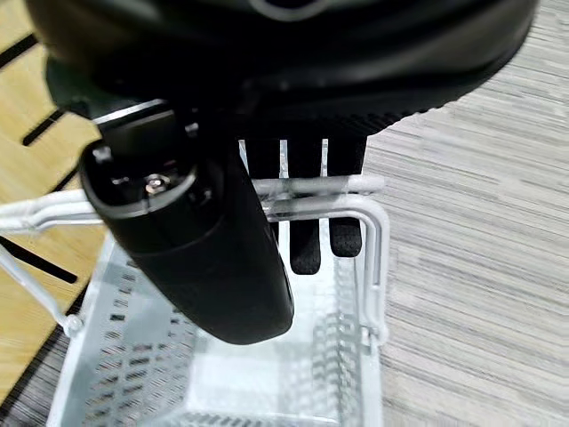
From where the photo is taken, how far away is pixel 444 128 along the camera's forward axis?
0.933 m

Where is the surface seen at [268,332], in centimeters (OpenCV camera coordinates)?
(-0.6, 3.7, 9.1)

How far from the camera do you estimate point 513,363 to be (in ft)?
1.755

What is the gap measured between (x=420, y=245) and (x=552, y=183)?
1.569ft

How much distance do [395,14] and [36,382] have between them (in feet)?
2.282

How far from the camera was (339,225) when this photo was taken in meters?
0.121

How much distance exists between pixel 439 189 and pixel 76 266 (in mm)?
906

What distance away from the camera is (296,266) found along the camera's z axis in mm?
134

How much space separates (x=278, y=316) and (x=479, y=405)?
63.7 cm

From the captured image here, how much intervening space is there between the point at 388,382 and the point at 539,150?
0.884 m

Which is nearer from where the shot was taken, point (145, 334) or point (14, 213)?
point (14, 213)

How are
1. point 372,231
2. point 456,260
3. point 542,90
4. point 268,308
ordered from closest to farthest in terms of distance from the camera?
point 268,308, point 372,231, point 456,260, point 542,90

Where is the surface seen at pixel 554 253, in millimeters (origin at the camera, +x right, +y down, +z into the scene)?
(670, 78, 659)

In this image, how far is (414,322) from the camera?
587 mm

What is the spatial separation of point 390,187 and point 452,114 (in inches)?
17.33

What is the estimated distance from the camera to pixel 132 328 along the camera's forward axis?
0.269 metres

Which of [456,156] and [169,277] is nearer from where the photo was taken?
[169,277]

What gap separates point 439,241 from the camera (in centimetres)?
69.5

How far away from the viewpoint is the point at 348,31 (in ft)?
0.150

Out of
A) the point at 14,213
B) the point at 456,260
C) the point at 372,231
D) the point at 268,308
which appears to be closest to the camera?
the point at 268,308

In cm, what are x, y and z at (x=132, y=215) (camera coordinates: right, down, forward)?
(-3.1, -0.1, 5.5)

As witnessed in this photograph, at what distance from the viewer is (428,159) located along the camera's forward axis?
2.820 feet

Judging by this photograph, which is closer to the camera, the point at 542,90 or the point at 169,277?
the point at 169,277
